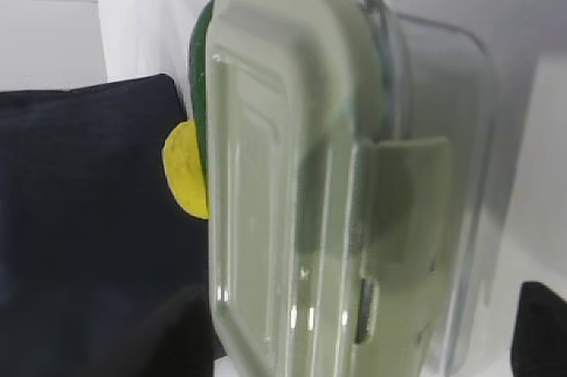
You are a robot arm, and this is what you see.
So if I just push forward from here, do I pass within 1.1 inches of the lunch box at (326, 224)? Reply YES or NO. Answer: YES
